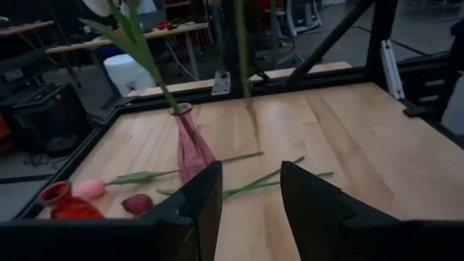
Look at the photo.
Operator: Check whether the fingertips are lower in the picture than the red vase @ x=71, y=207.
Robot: no
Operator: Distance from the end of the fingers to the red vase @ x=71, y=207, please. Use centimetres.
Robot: 29.1cm
